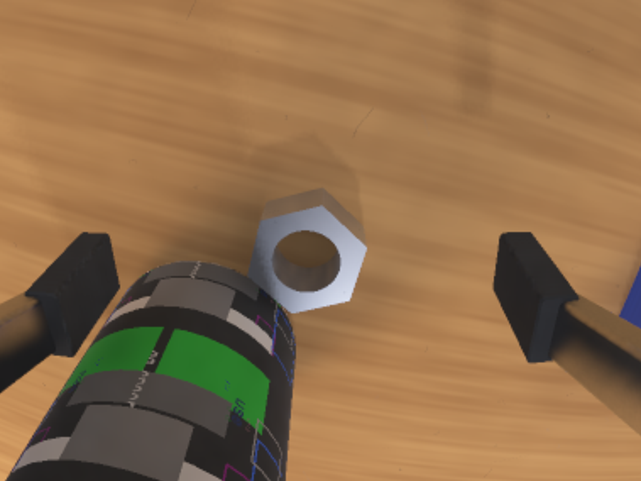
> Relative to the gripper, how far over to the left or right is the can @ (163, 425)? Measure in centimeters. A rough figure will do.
3 cm to the left
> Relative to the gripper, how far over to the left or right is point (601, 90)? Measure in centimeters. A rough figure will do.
10 cm to the right
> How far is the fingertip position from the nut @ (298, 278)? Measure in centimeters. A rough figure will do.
3 cm
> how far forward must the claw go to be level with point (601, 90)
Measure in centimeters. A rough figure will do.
4 cm
